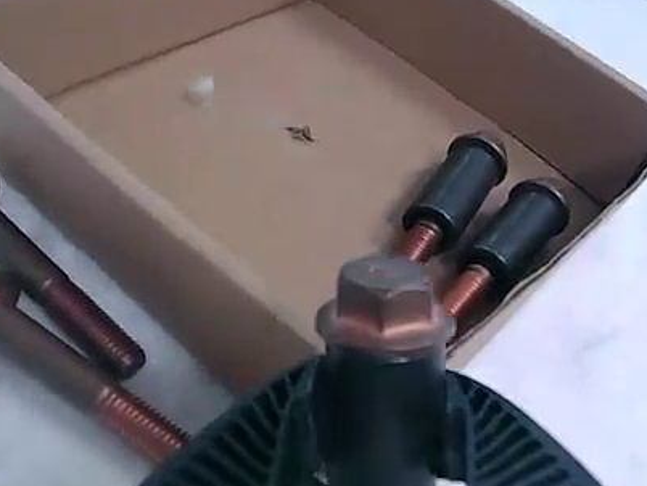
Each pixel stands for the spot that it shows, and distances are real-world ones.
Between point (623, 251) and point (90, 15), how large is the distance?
0.20 m

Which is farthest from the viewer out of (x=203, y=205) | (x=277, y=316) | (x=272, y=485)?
(x=203, y=205)

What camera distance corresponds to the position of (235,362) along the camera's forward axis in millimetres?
190

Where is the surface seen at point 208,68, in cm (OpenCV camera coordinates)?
(-4.4, -6.7, 28.7)

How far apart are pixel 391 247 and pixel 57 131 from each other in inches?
4.19

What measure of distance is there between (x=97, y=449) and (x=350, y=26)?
0.21 meters

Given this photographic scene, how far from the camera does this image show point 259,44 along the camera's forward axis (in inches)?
11.90

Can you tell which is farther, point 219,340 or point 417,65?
point 417,65

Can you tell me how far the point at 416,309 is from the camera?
0.11 m

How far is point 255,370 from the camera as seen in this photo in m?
0.18

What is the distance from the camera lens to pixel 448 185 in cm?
23.2

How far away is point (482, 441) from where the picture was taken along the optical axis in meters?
0.10

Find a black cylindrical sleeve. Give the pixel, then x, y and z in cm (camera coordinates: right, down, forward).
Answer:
(380, 428), at (0.9, 2.9, 11.4)

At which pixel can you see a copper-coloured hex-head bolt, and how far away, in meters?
[382, 301], 0.109 meters

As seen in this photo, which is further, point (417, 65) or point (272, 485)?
point (417, 65)

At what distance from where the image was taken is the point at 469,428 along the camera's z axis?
4.26 inches

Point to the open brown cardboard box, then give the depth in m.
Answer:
(107,187), 0.189 m

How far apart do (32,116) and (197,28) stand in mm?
109

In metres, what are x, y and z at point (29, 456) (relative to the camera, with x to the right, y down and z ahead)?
(-0.067, 0.049, 0.175)

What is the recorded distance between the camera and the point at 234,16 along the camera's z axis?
301 millimetres
